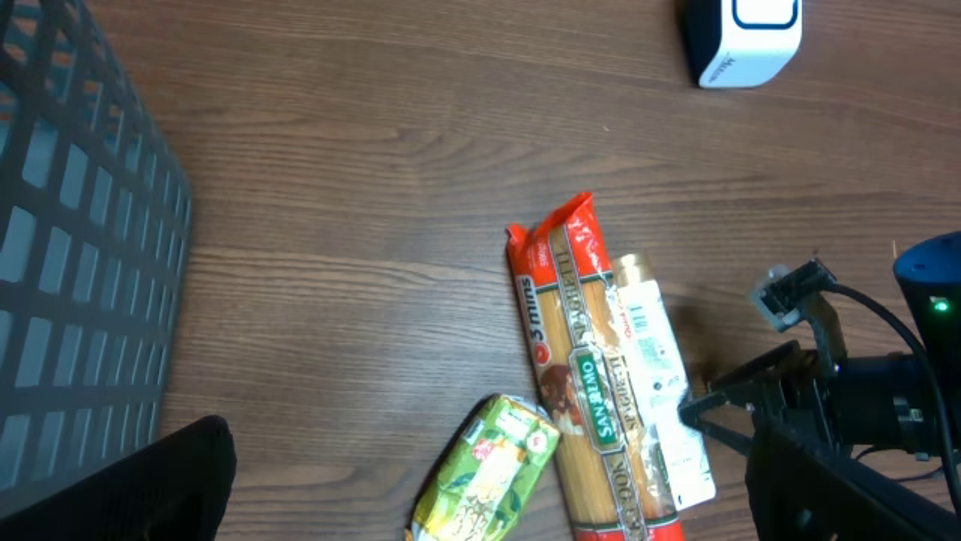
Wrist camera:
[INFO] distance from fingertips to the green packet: 11 inches
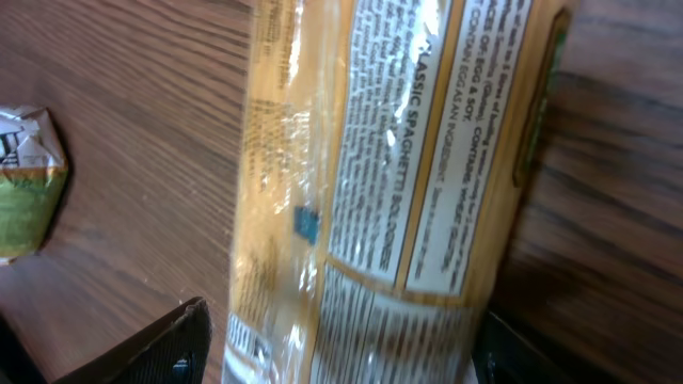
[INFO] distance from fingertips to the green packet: 9 inches
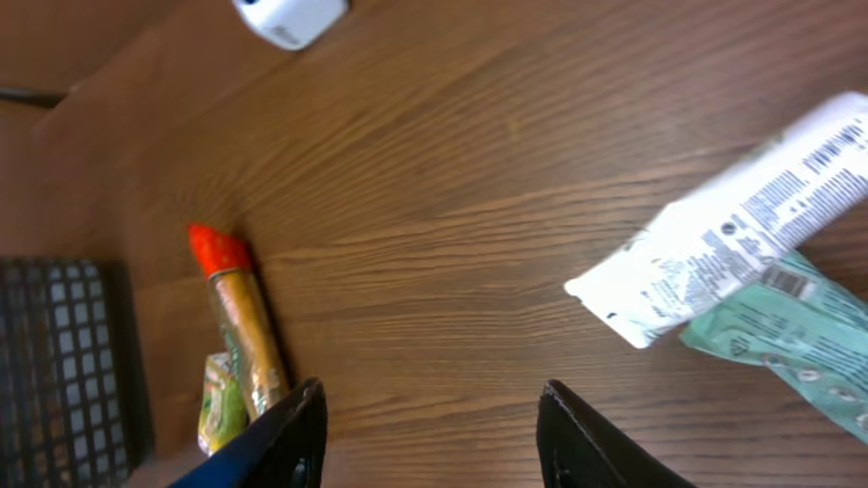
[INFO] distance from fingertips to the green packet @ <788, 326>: 10 inches
